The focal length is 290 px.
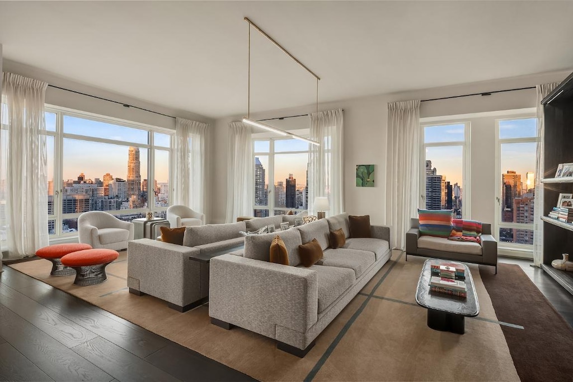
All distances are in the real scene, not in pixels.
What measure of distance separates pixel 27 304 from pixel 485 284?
5311 mm

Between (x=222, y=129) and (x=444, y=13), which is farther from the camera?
(x=222, y=129)

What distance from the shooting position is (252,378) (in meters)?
1.88

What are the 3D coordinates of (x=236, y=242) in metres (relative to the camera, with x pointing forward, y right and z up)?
(3.47, -0.61, -0.62)

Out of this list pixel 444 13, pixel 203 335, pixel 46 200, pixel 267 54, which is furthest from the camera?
pixel 46 200

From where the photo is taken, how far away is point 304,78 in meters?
4.95

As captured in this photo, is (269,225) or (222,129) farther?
(222,129)

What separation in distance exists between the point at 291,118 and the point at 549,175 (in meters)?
4.86

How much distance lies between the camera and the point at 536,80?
465 centimetres

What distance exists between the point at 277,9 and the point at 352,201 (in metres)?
4.09

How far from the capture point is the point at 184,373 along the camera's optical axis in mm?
1922

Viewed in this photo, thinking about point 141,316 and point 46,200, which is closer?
point 141,316

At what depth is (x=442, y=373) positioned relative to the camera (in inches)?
77.0

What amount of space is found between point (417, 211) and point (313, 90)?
3.04 m

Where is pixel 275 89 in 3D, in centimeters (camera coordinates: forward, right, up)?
(559, -22, 198)

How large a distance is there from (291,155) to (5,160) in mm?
5418

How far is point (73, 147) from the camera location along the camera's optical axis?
5.64m

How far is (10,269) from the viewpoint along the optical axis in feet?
13.3

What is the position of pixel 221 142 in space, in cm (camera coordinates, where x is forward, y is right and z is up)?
(798, -180, 134)

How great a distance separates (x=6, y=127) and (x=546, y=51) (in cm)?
787

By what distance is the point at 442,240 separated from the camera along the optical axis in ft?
14.9

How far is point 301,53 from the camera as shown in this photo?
157 inches

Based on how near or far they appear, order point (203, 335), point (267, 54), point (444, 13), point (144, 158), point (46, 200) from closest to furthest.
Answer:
point (203, 335) → point (444, 13) → point (267, 54) → point (46, 200) → point (144, 158)
